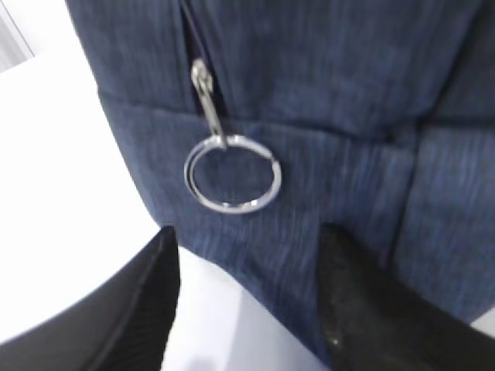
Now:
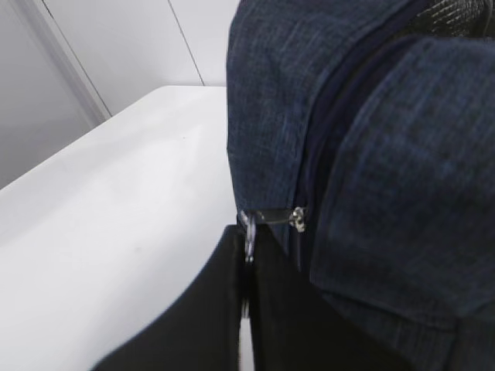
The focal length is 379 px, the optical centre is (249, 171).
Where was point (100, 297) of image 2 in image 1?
out of view
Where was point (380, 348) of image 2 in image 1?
on the gripper
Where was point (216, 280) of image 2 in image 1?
on the gripper
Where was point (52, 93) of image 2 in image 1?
out of view
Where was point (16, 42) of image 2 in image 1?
out of view
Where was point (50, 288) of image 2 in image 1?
out of view
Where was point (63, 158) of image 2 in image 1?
out of view
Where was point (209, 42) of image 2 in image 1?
out of view
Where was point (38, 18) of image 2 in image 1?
out of view
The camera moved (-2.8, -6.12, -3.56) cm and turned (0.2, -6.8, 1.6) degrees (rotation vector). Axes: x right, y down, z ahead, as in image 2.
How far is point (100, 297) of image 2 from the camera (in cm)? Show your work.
In image 1: out of view, so can't triangulate
Depth ~ 34.8 cm
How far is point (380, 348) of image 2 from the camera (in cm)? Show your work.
In image 1: it moves with the camera, so can't triangulate
Depth ~ 6.1 cm
